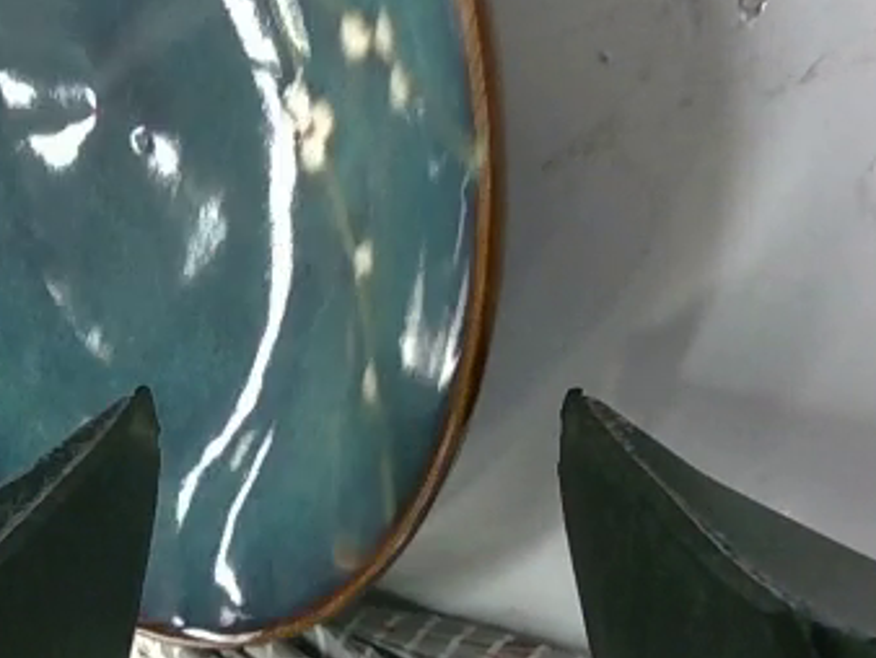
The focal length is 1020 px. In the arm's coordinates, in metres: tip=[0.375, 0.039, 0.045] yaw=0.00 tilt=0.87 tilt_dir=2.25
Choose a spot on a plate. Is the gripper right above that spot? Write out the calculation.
Plate: pixel (68, 104)
Spot straight below the gripper: (405, 405)
Offset right in the image ≈ -0.093 m
Offset up in the image ≈ 0.043 m
Image right, in the arm's axes = (cos(yaw), sin(yaw)) = (cos(0.00), sin(0.00)) = (1.000, 0.000)
Image up, in the arm's axes = (-sin(yaw), cos(yaw)) = (0.000, 1.000)
Move = offset right × image right + offset up × image up = -0.093 × (1.000, 0.000) + 0.043 × (0.000, 1.000) = (-0.093, 0.043) m
Goal = tip + move = (0.375, 0.039) + (-0.093, 0.043) = (0.282, 0.082) m
Length of the move = √((-0.093)² + 0.043²) = 0.102 m
Lined up (within 0.02 m)? 0.102 ≥ 0.02, so no
